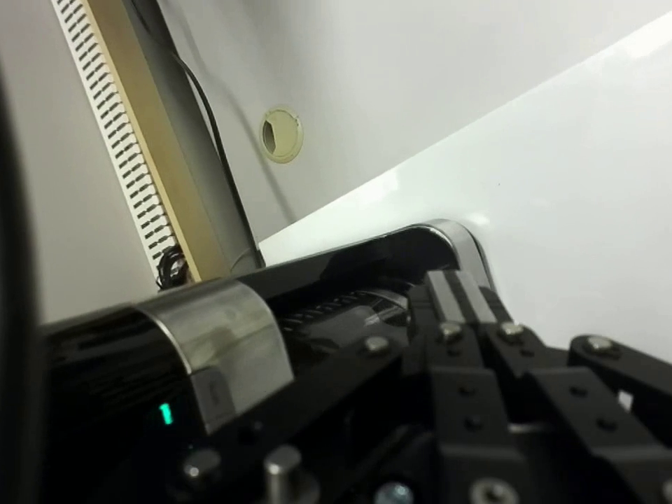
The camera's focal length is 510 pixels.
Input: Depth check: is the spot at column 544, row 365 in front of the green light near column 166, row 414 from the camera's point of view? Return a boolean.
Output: true
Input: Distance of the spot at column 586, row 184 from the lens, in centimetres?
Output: ~34.0 cm
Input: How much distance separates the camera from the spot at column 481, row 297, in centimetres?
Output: ~15.1 cm
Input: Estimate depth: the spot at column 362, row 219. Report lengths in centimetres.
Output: ~44.7 cm
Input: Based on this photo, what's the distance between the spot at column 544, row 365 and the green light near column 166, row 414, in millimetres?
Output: ~112 mm
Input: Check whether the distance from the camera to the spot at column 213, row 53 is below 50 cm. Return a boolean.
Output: false
